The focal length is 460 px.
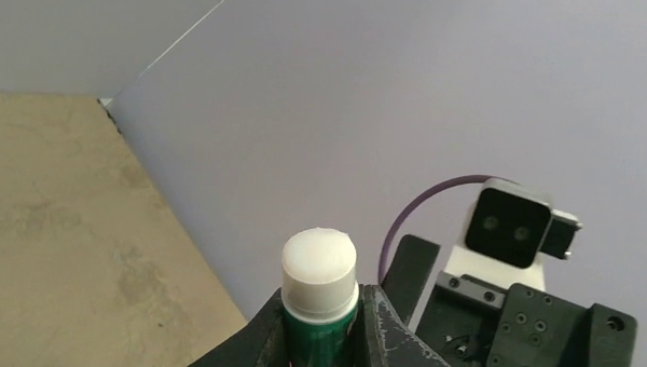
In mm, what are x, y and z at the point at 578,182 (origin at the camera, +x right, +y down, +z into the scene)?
(354, -1, 616)

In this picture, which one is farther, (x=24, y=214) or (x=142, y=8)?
(x=142, y=8)

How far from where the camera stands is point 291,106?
0.731 metres

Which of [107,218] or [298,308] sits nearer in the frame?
[298,308]

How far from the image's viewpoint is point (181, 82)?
30.93 inches

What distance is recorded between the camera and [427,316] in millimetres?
250

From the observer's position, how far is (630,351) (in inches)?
7.78

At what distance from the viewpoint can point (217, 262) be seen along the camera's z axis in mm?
786

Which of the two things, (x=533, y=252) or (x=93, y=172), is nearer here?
(x=533, y=252)

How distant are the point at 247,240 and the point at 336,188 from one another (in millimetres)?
182

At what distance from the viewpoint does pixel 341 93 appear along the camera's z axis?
0.705 metres

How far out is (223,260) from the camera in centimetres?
79.1

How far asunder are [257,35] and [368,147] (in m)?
0.243

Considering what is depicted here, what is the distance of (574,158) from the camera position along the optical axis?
615 mm

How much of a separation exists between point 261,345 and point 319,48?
0.655 m

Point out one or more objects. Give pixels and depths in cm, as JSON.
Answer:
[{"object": "green glue stick", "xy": [320, 330], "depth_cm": 11.3}]

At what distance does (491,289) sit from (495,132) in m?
0.444

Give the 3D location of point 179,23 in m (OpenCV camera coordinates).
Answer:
(-0.218, -0.243, 0.740)
